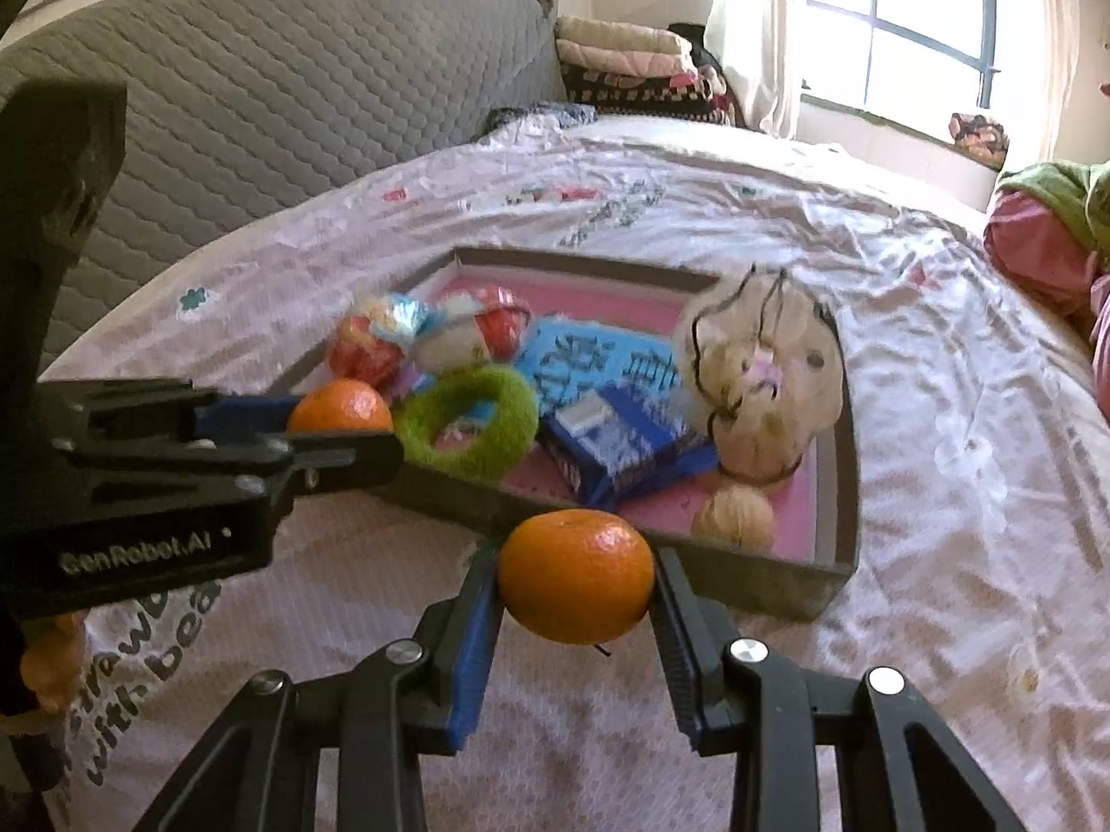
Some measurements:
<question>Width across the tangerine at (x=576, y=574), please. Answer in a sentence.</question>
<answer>It's about 3.6 cm across.</answer>
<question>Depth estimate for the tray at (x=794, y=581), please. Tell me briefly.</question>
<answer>Depth: 15.1 cm.</answer>
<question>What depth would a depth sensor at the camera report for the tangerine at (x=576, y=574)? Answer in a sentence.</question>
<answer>That's 9.9 cm.</answer>
